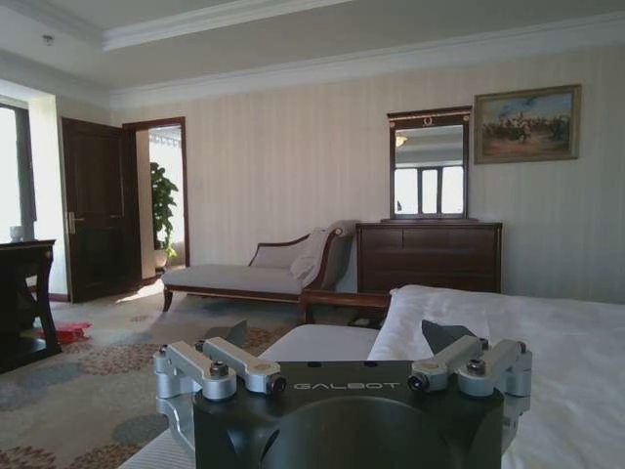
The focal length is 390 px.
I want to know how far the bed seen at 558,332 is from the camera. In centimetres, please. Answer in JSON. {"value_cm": 111.2}
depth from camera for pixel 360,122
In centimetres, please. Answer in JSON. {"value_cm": 381.0}
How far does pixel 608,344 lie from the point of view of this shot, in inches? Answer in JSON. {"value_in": 40.4}
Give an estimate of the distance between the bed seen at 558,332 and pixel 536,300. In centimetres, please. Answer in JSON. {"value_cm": 41.3}
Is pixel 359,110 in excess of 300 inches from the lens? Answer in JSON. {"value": false}
